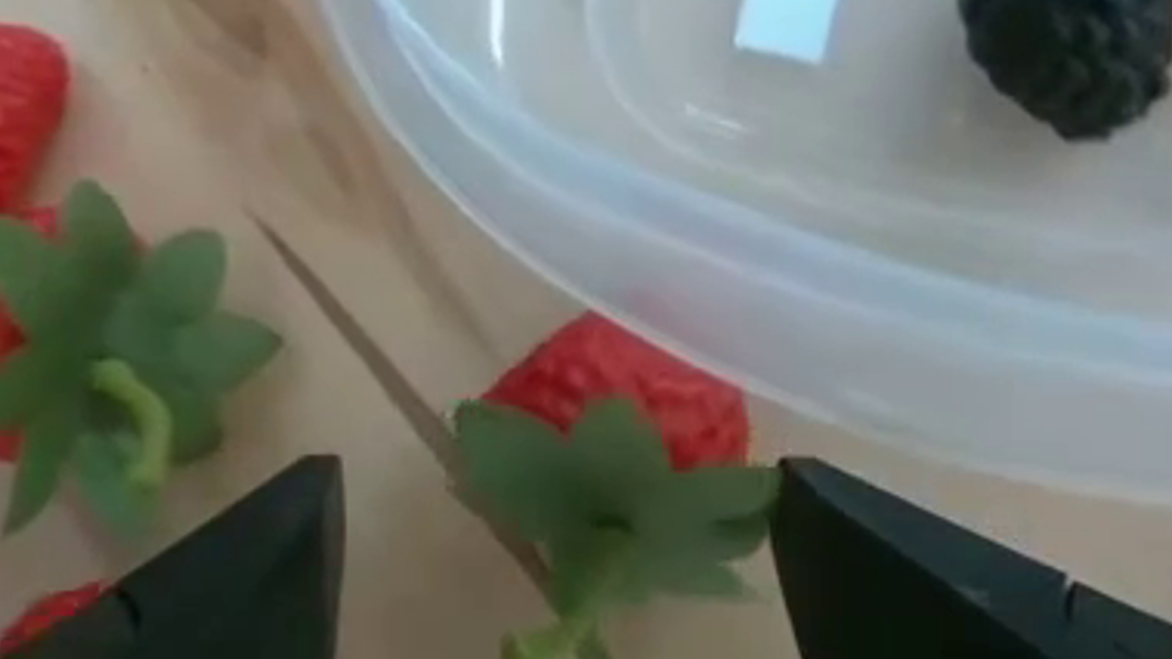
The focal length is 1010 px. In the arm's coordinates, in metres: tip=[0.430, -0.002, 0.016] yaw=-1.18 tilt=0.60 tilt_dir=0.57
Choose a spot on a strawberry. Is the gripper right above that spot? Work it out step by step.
Strawberry: pixel (604, 431)
Where the gripper would land: (590, 504)
Offset right in the picture ~ 0.002 m
Offset up in the picture ~ 0.008 m
Picture right, in the arm's axes = (cos(yaw), sin(yaw)) = (cos(-1.18), sin(-1.18)) = (0.381, -0.925)
Picture up, in the arm's axes = (-sin(yaw), cos(yaw)) = (0.925, 0.381)
Move = offset right * picture right + offset up * picture up = 0.002 * (0.381, -0.925) + 0.008 * (0.925, 0.381) = (0.008, 0.001) m
Goal = tip + move = (0.430, -0.002) + (0.008, 0.001) = (0.438, -0.001) m
Distance to move = sqrt(0.008**2 + 0.001**2) = 0.008 m
Lined up (within 0.02 m)? 0.008 < 0.02, so yes
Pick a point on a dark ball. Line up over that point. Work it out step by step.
Dark ball: pixel (1068, 17)
Where the gripper would land: (590, 504)
Offset right in the picture ~ 0.056 m
Offset up in the picture ~ 0.055 m
Picture right, in the arm's axes = (cos(yaw), sin(yaw)) = (cos(-1.18), sin(-1.18)) = (0.381, -0.925)
Picture up, in the arm's axes = (-sin(yaw), cos(yaw)) = (0.925, 0.381)
Move = offset right * picture right + offset up * picture up = 0.056 * (0.381, -0.925) + 0.055 * (0.925, 0.381) = (0.072, -0.031) m
Goal = tip + move = (0.430, -0.002) + (0.072, -0.031) = (0.502, -0.033) m
Distance to move = sqrt(0.072**2 + (-0.031)**2) = 0.078 m
Already lined up (within 0.02 m)? 0.078 >= 0.02, so no
